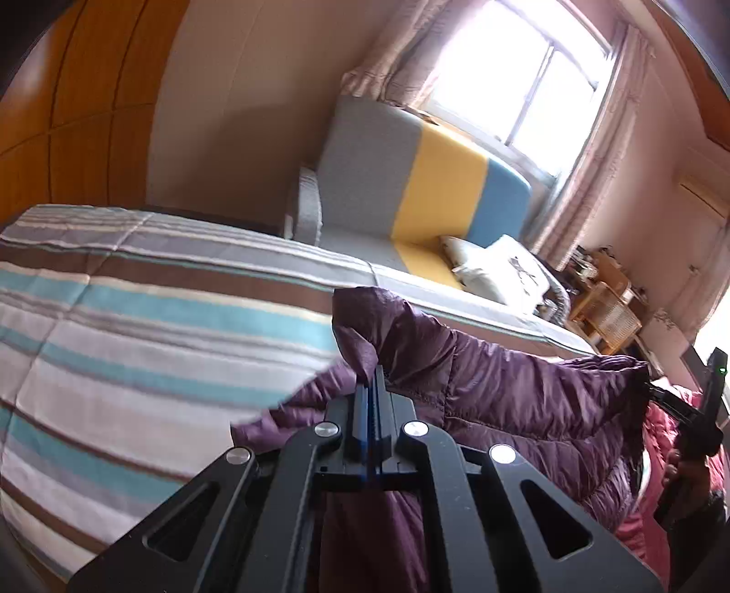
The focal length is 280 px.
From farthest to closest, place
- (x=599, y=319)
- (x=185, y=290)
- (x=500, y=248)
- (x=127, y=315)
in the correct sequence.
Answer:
(x=599, y=319), (x=500, y=248), (x=185, y=290), (x=127, y=315)

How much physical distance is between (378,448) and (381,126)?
1.101m

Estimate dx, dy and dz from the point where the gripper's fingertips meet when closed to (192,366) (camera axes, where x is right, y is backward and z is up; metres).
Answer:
(-0.164, -0.101, -0.026)

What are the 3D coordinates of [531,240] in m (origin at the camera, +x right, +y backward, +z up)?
(1.087, -1.540, 0.409)

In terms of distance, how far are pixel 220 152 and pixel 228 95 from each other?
27.6 cm

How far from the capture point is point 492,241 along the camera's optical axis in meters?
1.295

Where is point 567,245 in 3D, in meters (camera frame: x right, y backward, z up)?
(1.319, -1.431, 0.378)

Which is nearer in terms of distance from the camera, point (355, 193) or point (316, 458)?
point (316, 458)

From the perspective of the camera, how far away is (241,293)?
1.078ft

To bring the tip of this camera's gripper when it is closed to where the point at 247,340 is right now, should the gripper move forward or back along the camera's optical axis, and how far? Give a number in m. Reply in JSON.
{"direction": "forward", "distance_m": 0.150}

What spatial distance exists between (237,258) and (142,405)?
9.94 inches

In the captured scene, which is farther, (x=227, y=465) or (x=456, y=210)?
(x=456, y=210)

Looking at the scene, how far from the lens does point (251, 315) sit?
0.308 metres

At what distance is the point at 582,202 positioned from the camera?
50.16 inches

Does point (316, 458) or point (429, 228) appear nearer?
point (316, 458)

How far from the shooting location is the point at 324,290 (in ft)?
1.280

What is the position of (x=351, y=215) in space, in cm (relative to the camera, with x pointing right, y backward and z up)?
(-4.2, -105.1, 34.5)

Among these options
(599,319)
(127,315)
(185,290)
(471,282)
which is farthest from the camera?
(599,319)

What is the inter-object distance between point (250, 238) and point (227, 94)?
100.7cm

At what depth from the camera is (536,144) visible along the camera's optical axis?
127.7cm

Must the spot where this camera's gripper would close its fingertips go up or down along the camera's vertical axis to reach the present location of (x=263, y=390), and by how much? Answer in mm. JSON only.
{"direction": "down", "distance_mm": 47}

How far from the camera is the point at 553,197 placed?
137.4 cm

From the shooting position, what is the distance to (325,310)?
36.1 centimetres

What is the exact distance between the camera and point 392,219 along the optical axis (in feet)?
3.621

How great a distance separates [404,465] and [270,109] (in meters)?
1.331

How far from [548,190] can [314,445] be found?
1973 millimetres

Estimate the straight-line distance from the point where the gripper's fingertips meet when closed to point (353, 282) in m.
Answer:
0.305
